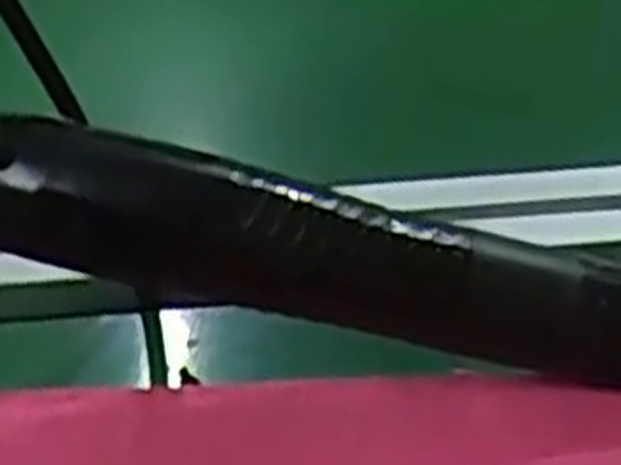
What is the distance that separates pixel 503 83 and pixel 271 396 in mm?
194

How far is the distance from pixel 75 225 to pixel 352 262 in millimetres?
73

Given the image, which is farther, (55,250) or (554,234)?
(554,234)

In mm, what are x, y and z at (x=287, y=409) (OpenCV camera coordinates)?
(-6, 50, 347)

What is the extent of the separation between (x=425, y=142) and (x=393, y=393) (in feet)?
0.914

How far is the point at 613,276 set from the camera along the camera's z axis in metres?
0.340

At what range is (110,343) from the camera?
0.397 metres

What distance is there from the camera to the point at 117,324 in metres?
0.395

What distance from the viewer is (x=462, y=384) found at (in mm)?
350

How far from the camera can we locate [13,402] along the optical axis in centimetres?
35.7

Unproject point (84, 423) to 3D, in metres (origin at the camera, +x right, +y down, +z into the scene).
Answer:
(-0.064, 0.054, 0.349)

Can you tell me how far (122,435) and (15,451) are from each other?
0.030m

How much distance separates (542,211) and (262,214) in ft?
0.435

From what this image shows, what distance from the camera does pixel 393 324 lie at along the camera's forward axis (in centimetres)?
33.4

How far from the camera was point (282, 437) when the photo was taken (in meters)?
0.341

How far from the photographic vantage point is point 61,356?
40.3 cm

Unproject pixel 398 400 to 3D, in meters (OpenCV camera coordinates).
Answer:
(0.025, 0.048, 0.350)

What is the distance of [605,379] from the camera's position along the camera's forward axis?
34.0 centimetres
